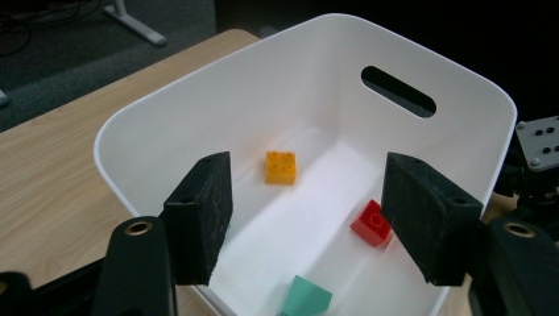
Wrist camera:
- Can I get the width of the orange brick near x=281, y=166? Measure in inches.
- approximately 1.3 inches
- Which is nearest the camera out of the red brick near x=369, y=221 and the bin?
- the bin
